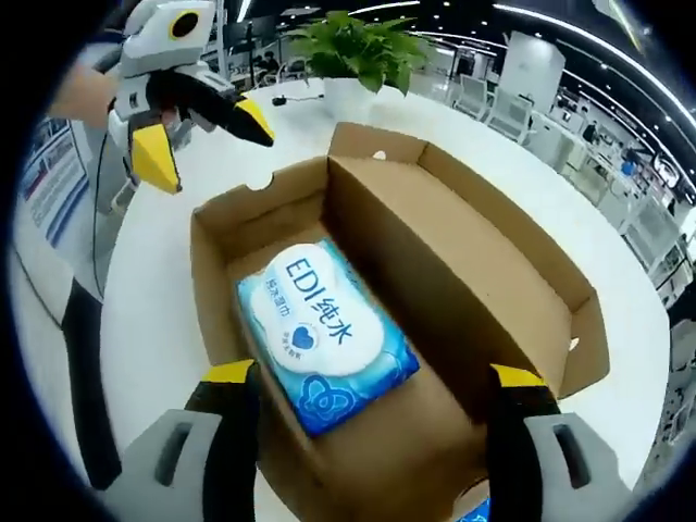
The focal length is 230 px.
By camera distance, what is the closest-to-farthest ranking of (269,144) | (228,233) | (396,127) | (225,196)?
(269,144), (225,196), (228,233), (396,127)

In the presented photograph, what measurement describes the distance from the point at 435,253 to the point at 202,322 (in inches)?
6.18

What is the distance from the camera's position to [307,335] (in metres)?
0.142

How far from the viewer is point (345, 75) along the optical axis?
0.411 metres

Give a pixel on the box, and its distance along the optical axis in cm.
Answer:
(216, 272), 18.8 cm

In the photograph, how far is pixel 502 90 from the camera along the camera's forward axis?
1634 mm

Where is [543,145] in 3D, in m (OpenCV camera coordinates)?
(2.089, -1.407, 1.805)

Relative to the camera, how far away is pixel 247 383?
0.082m

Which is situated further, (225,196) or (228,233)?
(228,233)

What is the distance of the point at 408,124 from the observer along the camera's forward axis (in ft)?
1.836

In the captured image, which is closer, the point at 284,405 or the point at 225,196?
the point at 284,405

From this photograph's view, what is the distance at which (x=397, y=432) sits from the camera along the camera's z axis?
0.495ft

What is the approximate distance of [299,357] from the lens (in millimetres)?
134

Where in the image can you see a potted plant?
(359, 49)

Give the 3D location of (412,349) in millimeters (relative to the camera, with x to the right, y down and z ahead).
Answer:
(44, 77, 196)

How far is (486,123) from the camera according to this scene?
6.750 feet

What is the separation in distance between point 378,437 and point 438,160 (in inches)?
12.79

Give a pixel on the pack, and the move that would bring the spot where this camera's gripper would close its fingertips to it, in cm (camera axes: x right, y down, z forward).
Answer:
(324, 332), offset (-3.7, -1.2, 1.5)

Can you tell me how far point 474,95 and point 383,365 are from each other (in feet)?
10.105

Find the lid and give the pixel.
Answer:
(468, 245)

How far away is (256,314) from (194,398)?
0.091 m
